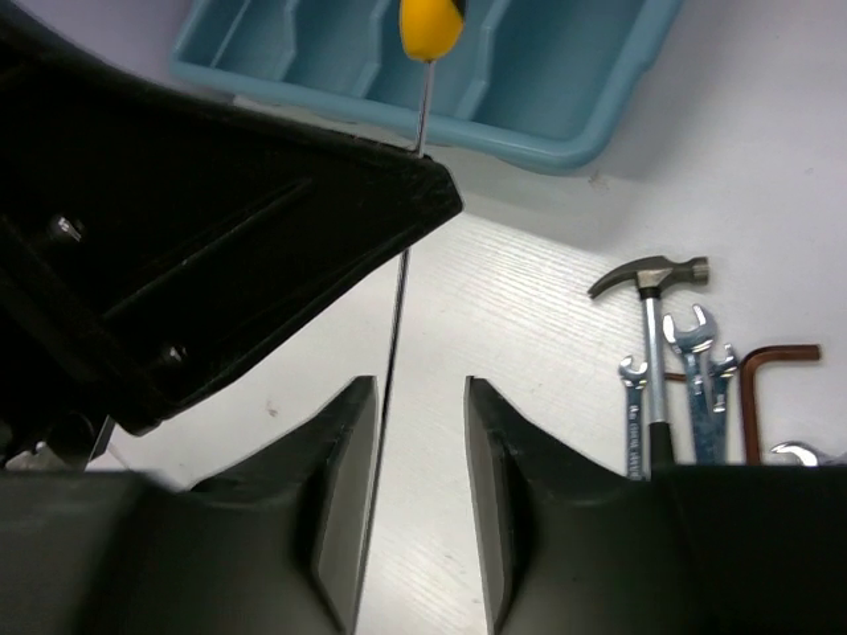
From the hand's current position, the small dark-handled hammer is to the right.
